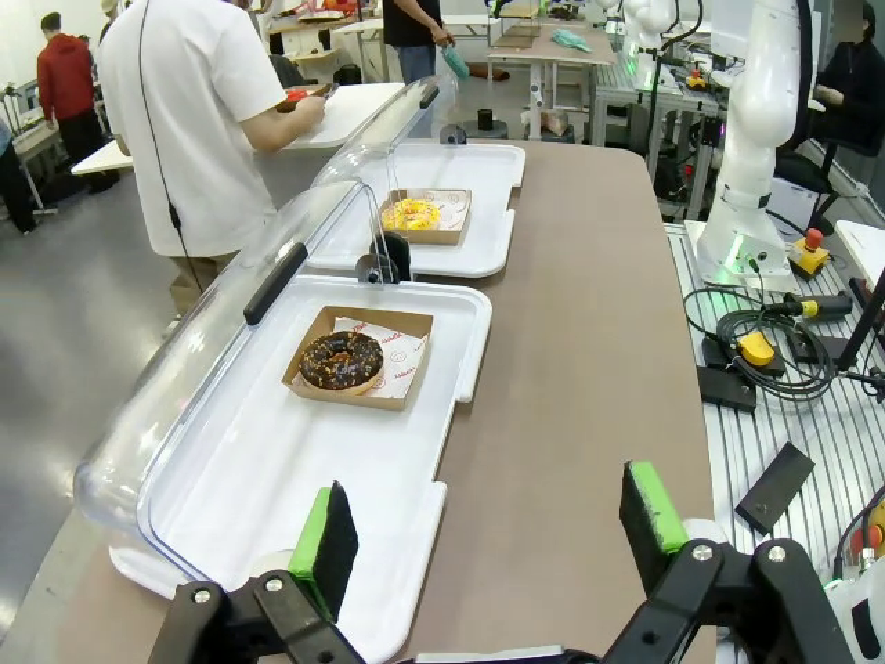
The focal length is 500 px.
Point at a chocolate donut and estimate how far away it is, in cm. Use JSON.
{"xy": [340, 361], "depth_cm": 53.9}
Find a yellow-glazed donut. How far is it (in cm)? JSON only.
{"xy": [411, 212], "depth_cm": 76.6}
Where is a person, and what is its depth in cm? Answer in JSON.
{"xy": [195, 111], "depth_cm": 80.2}
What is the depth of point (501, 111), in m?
4.001
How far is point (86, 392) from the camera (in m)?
1.776
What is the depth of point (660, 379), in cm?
53.4
